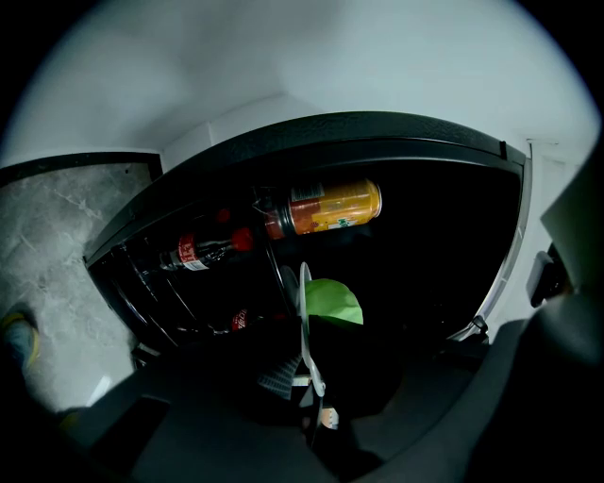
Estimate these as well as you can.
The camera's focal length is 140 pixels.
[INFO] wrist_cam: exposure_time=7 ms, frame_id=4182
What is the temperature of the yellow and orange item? The photo does not show its temperature, so I cannot tell.
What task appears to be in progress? Handling items in a dark container
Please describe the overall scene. A wide, round-edged view looks into a dark compartment with a black rim, set against pale surfaces. Inside are a dark bottle with a red cap and red label, a yellow and orange item, and a bright green rounded shape near the middle. A grey, marbled floor is visible to the left.
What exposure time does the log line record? 7 ms
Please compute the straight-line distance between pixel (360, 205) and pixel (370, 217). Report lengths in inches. ~0.9in
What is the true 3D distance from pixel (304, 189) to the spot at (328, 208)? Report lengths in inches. ~1.4in
